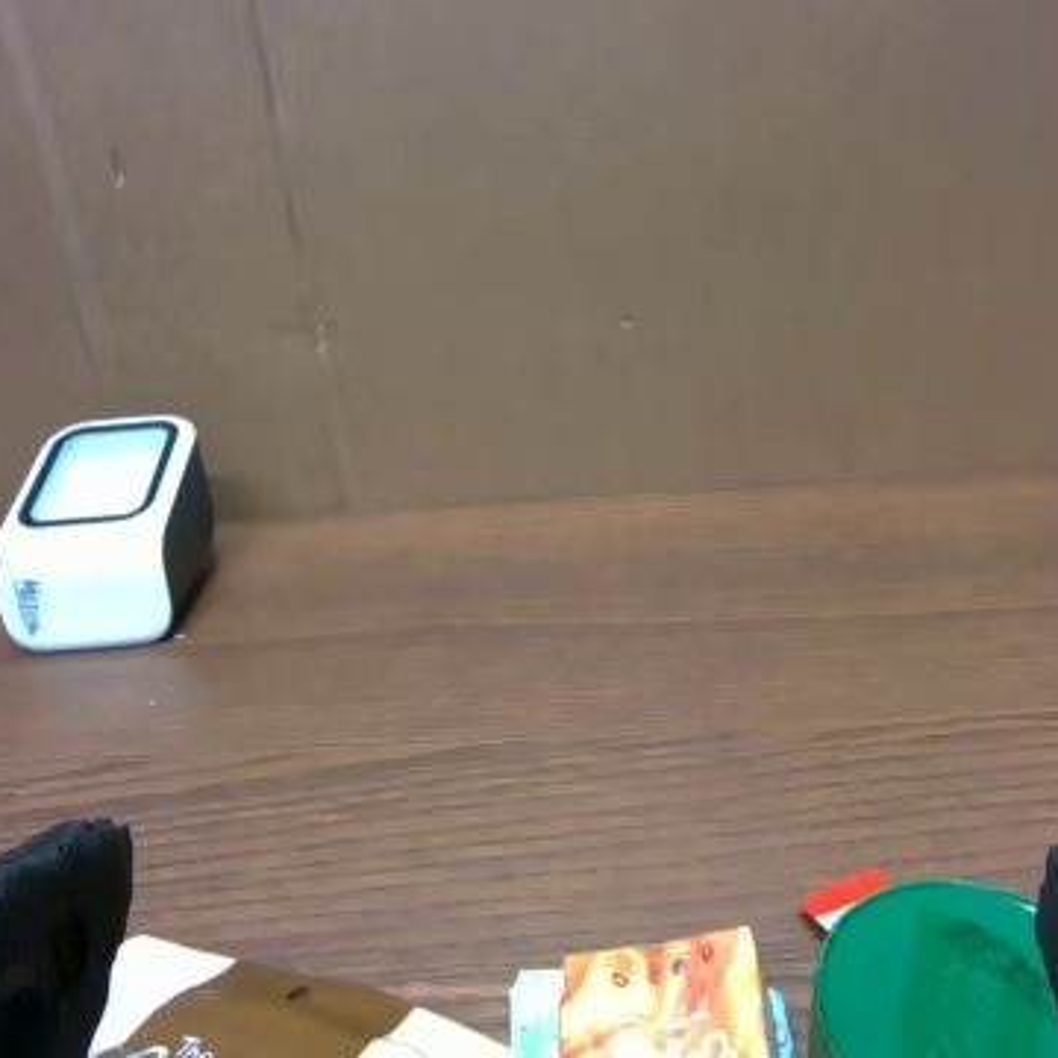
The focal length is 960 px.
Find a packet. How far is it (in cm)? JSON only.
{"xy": [656, 994], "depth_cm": 23.2}
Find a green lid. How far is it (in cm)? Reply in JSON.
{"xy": [933, 956], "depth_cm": 19.9}
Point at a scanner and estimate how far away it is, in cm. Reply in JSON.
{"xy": [101, 530], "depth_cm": 48.5}
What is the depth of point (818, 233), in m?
0.568
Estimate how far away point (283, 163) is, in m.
0.554
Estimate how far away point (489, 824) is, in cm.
36.2
